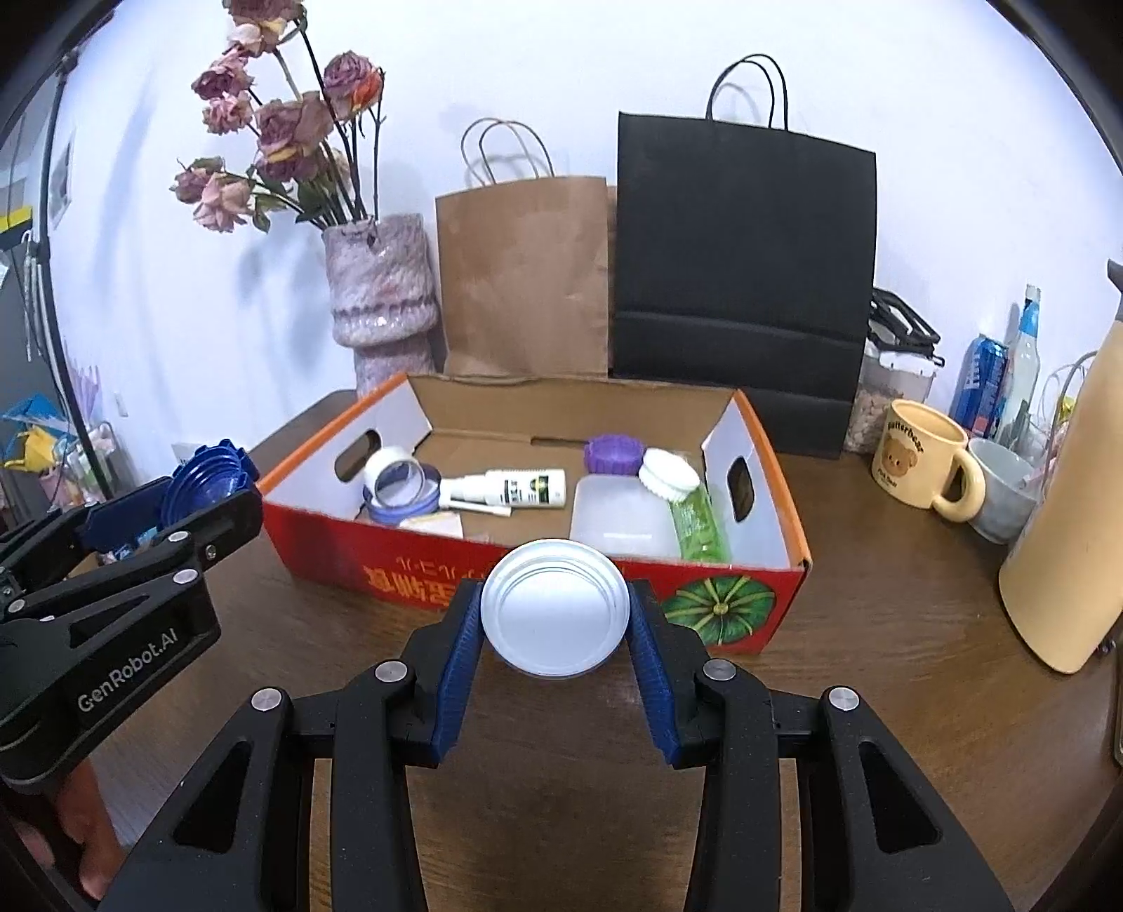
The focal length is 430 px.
What's the camera depth reading for the box at (x=465, y=426)?
[A] 108.2 centimetres
[B] 68.0 centimetres
[C] 42.8 centimetres
[D] 26.9 centimetres
C

Is the white cap at (x=668, y=476)'s width under 5 centimetres?
[A] Yes
[B] No
A

Which one is less deep in the scene, the black bag at (x=746, y=232) or the white cap at (x=668, y=476)?
[A] the black bag
[B] the white cap
B

Estimate the distance between the camera and the yellow bear mug at (x=921, y=451).
[A] 28.4 centimetres
[B] 19.6 centimetres
A

